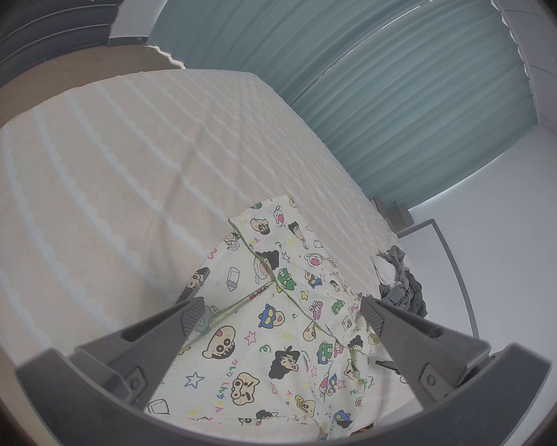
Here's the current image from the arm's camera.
Please tell me the depth of the point at (403, 93) as seen from the camera. Use a full sentence. -> The z-distance from the camera to the point at (403, 93) is 89cm.
Which of the point at (356, 190) and the point at (349, 214) is at the greater distance from the camera? Use a full sentence. -> Comparing the point at (356, 190) with the point at (349, 214), the object at greater depth is the point at (356, 190).
What is the Euclidean distance between the point at (304, 142) and the point at (282, 267)? Use a full sentence. -> The 3D distance between the point at (304, 142) and the point at (282, 267) comes to 72cm.
Give me the range from the camera to the point at (282, 267). Tell me briefly. -> The camera is separated from the point at (282, 267) by 33cm.
Given the point at (357, 361) and the point at (304, 142), return the one closer to the camera. Use a full sentence. -> Out of the point at (357, 361) and the point at (304, 142), closest to the camera is the point at (357, 361).
Need depth of the point at (395, 120) from the camera. Use a full sentence. -> Relative to the camera, the point at (395, 120) sits at a depth of 106cm.
In the actual world, the point at (356, 190) is how far from the point at (403, 93)? Use a full sentence. -> A straight line from the point at (356, 190) to the point at (403, 93) would be 92cm long.
